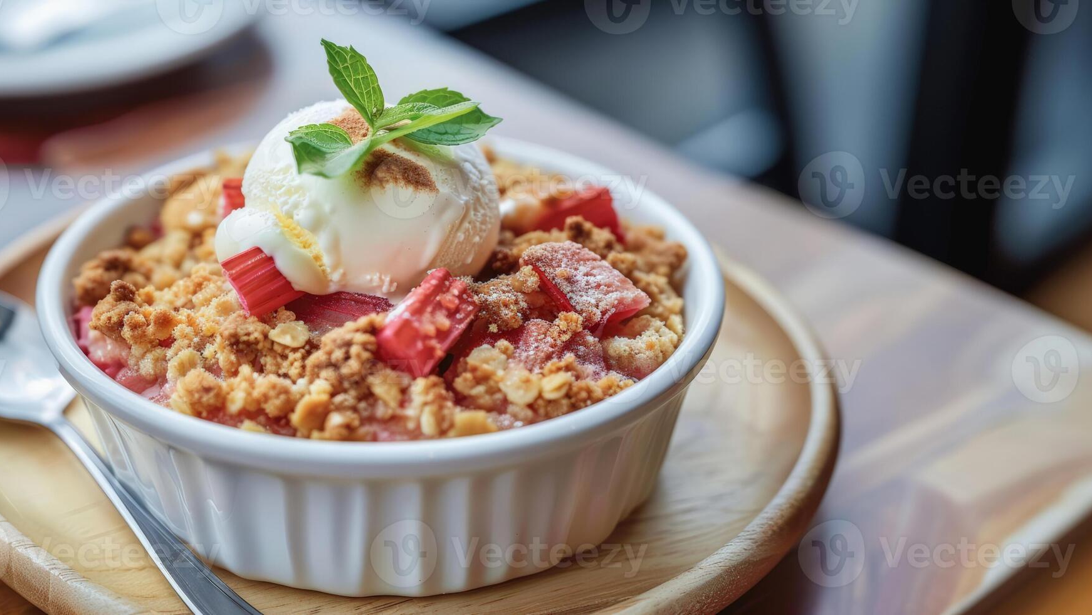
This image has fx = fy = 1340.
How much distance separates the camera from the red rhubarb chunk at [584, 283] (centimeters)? 26.1cm.
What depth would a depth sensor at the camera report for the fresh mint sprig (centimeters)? 26.2cm.
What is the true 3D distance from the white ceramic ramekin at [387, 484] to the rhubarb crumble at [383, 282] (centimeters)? 4.8cm.
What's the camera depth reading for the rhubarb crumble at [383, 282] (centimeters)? 25.9cm.
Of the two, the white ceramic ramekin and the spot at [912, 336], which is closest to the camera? The white ceramic ramekin.
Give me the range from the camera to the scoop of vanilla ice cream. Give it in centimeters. 25.4cm.
